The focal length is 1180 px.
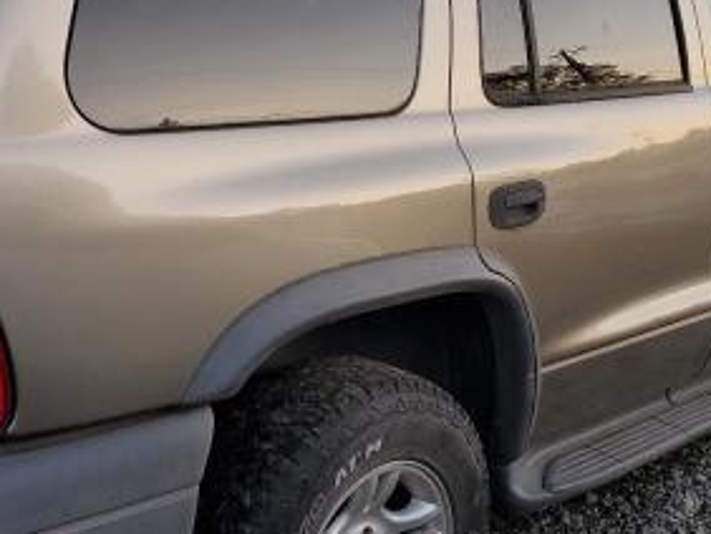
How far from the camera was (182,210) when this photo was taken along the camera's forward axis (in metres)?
1.92

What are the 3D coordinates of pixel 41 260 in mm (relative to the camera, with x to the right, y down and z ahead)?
(-480, -10, 1772)

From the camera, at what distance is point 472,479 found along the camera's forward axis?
2.49 m

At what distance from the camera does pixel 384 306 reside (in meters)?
2.26

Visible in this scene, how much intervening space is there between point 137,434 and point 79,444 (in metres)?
0.10

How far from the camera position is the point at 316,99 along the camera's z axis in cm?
220

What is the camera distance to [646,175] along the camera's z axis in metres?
2.89

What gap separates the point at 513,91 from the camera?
8.54 ft

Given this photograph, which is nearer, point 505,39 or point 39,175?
point 39,175

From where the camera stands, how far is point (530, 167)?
2.57 meters

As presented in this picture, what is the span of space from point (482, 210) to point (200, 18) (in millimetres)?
739

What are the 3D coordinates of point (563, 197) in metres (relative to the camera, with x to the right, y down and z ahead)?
(0.46, -0.15, 2.64)

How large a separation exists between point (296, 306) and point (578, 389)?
103 cm

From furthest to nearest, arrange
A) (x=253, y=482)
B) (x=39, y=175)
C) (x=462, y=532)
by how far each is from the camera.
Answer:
(x=462, y=532)
(x=253, y=482)
(x=39, y=175)

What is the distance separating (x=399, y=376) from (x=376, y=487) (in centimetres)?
23

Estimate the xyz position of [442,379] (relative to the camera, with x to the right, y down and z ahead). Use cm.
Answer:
(20, 26, 274)

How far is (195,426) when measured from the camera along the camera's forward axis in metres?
1.99

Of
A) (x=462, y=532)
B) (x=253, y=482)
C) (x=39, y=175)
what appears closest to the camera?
(x=39, y=175)

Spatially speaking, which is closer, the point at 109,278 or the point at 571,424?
the point at 109,278

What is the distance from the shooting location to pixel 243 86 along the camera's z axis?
2.08m

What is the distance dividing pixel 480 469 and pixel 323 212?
2.36 ft

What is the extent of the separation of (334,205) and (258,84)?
26cm
